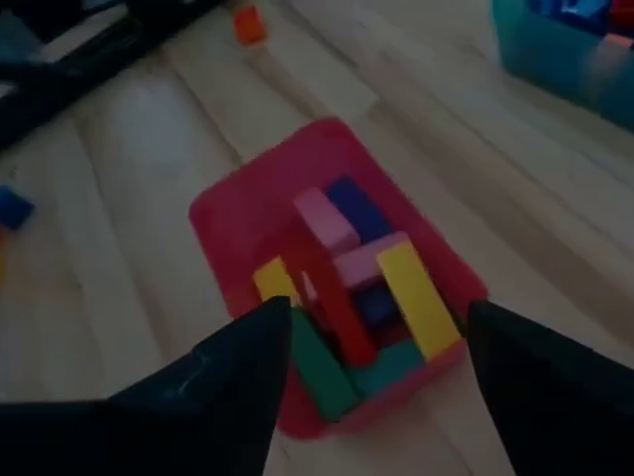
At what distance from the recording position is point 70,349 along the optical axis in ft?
1.201

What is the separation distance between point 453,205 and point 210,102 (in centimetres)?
29.2

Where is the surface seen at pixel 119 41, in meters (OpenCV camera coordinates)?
(-0.251, -0.250, 0.560)

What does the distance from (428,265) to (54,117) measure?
0.518 metres

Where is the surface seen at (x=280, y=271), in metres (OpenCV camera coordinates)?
(-0.026, 0.025, 0.314)

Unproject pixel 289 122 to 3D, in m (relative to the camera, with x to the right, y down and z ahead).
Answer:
(-0.025, -0.111, 0.415)

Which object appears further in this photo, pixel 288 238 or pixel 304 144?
pixel 288 238

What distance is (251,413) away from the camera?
7.6 centimetres

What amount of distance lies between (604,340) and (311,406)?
0.576 feet

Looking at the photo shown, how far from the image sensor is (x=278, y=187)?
1.075 ft

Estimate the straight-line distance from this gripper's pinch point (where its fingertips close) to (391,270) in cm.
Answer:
15.2

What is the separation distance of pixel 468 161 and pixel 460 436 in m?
0.198

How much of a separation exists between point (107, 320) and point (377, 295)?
9.23 inches

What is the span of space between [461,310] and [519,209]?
0.100 meters

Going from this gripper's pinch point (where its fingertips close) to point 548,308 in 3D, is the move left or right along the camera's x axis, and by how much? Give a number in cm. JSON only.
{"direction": "right", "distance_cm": 12.7}

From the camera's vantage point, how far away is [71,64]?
0.558 m

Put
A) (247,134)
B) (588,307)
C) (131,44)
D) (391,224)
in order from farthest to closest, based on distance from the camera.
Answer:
(131,44)
(247,134)
(391,224)
(588,307)

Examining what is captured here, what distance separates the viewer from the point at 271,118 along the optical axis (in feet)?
1.398

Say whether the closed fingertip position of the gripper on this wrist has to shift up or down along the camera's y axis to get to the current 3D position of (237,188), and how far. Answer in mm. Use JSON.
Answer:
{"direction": "up", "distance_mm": 55}

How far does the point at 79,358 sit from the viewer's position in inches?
14.08

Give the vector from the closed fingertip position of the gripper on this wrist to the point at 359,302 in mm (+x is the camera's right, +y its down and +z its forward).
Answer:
(11, 23, 172)

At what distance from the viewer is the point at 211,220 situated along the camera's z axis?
0.312 m

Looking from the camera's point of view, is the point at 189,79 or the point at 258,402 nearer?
the point at 258,402

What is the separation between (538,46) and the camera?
0.308 metres

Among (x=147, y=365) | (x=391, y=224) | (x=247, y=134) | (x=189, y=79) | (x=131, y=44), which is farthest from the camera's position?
(x=131, y=44)

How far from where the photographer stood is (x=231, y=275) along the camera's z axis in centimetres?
29.5
